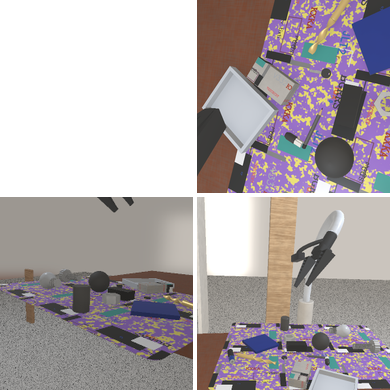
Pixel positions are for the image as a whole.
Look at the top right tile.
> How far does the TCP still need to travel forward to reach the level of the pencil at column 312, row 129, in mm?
about 166 mm
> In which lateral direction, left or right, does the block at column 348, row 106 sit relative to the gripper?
right
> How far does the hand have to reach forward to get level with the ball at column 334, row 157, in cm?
about 9.4 cm
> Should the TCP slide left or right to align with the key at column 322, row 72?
right
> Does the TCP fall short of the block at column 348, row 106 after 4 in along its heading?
yep
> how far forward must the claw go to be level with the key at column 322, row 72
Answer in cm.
about 22.7 cm
